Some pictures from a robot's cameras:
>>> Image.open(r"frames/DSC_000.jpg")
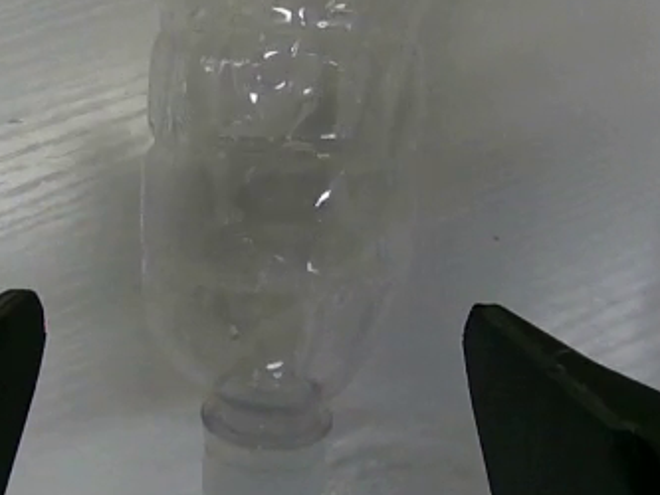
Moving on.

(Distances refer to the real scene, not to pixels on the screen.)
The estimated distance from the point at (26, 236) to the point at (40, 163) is 21 mm.
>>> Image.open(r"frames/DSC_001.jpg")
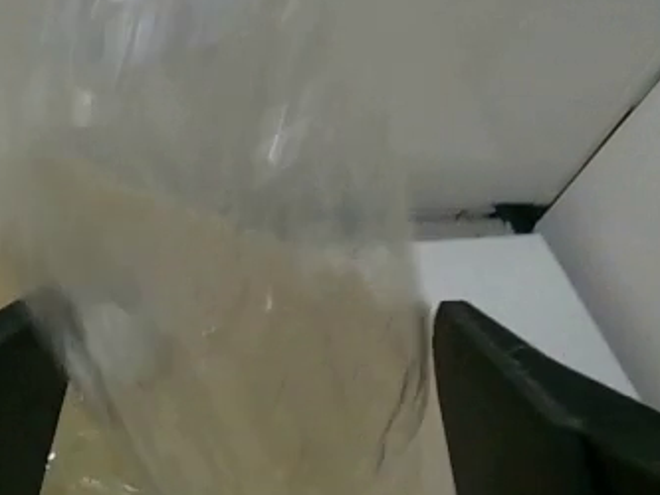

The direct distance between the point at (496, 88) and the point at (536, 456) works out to 511 mm.
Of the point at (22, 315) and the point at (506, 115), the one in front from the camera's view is the point at (22, 315).
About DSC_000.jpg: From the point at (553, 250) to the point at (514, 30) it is 64 mm.
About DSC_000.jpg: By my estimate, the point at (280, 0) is 208 mm from the camera.
